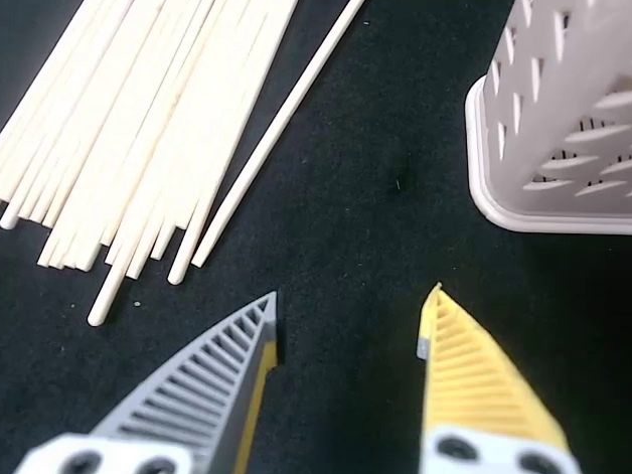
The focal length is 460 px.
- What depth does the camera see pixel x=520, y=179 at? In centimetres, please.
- about 15.3 cm
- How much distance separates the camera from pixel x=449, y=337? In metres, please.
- about 0.116 m
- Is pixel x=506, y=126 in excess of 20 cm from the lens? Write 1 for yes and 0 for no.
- 0
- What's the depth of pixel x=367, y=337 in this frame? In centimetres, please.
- about 16.6 cm
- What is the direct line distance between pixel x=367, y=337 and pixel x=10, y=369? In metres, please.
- about 0.135 m
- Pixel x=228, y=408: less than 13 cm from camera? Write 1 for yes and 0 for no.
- 1
